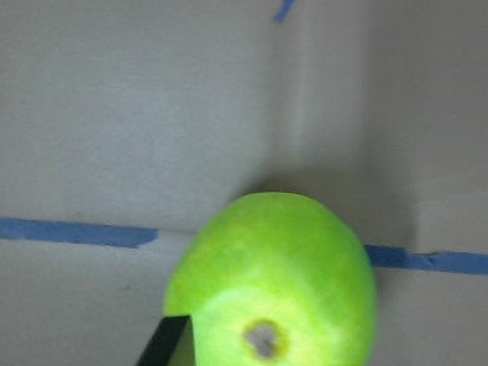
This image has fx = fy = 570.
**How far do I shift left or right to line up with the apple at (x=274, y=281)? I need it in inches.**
Left: 1.1 in

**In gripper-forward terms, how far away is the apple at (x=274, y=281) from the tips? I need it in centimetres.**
Approx. 2.9 cm

